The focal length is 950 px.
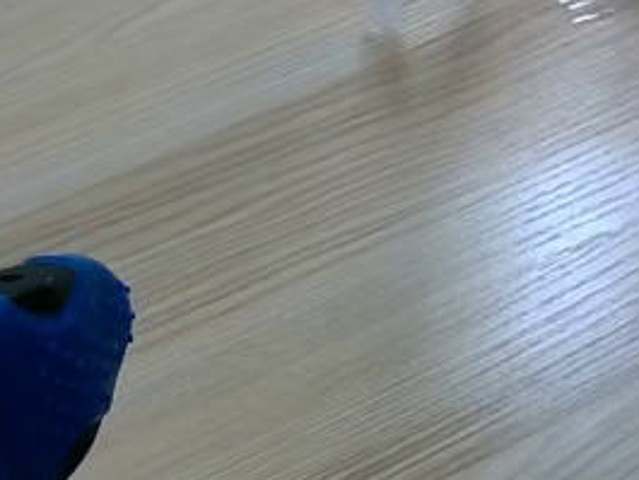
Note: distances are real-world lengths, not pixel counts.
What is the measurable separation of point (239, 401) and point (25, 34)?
210 mm

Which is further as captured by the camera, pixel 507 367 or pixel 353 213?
pixel 353 213

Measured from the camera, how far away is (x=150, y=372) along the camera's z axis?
0.317 m

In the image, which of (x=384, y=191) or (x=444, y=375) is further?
(x=384, y=191)

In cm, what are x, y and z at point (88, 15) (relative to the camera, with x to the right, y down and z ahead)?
(-9.9, -9.7, 42.5)

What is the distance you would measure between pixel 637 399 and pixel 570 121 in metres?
0.111

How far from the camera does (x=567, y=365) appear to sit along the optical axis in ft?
0.938

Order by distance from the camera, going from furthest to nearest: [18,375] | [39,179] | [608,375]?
[39,179]
[608,375]
[18,375]

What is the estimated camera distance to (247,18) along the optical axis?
1.322ft

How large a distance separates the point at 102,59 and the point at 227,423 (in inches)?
7.09

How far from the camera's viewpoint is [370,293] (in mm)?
316

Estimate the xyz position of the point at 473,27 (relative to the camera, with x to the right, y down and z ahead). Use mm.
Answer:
(61, -84, 374)

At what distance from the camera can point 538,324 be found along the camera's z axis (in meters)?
0.296

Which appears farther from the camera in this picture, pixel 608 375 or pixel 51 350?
pixel 608 375

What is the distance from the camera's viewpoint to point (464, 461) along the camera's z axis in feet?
0.908

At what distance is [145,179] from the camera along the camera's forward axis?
0.364m

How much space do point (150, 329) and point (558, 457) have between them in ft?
0.465

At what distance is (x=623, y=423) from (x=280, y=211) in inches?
5.54

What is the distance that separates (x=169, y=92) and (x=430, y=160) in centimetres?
11.3

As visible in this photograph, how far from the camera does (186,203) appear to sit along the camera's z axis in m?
0.354

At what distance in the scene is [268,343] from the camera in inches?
12.36

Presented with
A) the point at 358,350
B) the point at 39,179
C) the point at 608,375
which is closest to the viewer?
the point at 608,375

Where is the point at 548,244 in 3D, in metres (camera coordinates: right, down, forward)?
(0.077, 0.002, 0.311)
